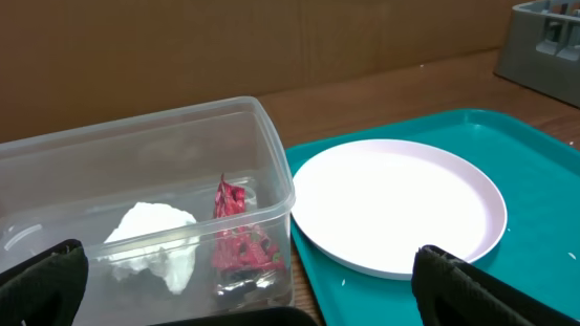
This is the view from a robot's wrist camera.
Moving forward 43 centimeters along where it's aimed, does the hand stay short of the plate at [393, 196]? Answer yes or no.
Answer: no
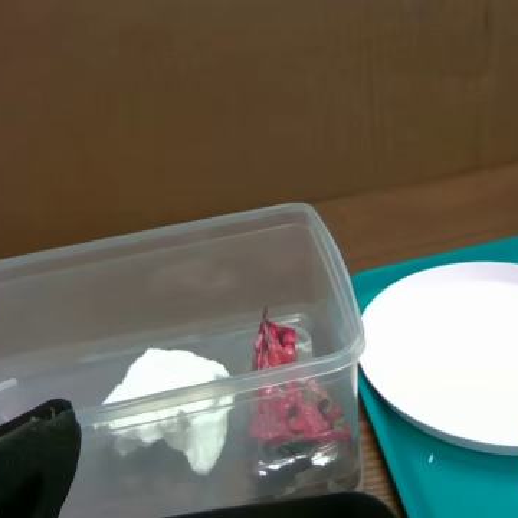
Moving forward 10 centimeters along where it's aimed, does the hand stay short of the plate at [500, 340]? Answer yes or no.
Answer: yes
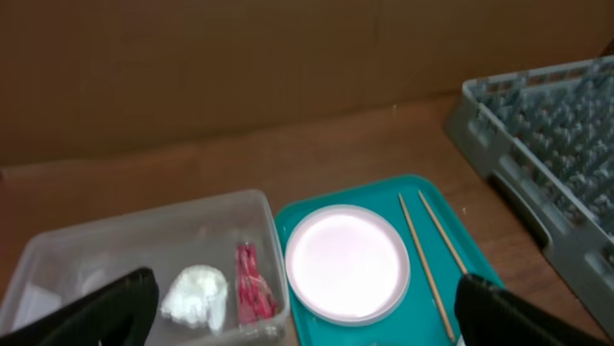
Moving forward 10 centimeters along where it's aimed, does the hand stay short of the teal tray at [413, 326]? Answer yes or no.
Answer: yes
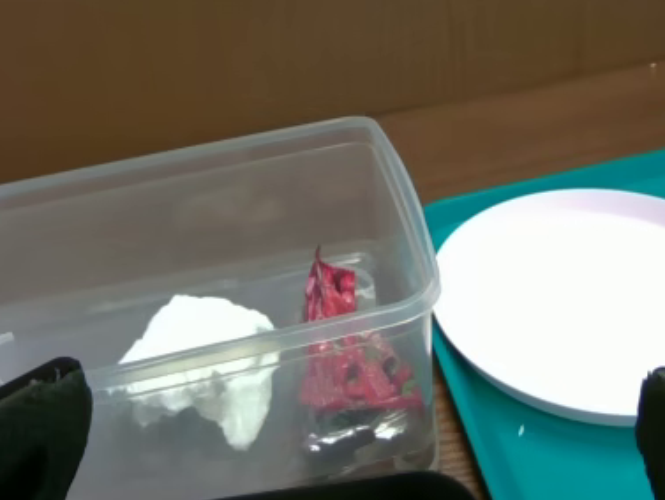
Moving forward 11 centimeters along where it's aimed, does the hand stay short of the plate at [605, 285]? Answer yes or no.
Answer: yes
